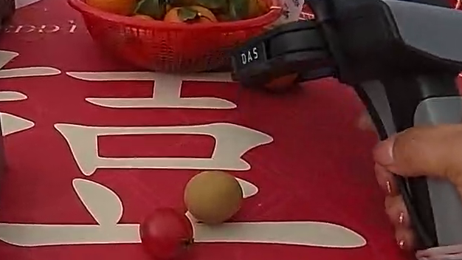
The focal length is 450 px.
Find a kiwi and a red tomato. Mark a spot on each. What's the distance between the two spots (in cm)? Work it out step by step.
Kiwi: at (214, 197), depth: about 20.9 cm
Red tomato: at (164, 234), depth: about 19.2 cm
Difference across the image: about 2.8 cm
Depth difference = 20.9 - 19.2 = 1.7 cm
Distance = sqrt(difference across the image^2 + depth difference^2) = sqrt(2.8^2 + 1.7^2) = 3.3 cm
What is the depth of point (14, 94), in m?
0.303
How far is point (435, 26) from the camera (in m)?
0.150
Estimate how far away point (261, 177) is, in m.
0.252
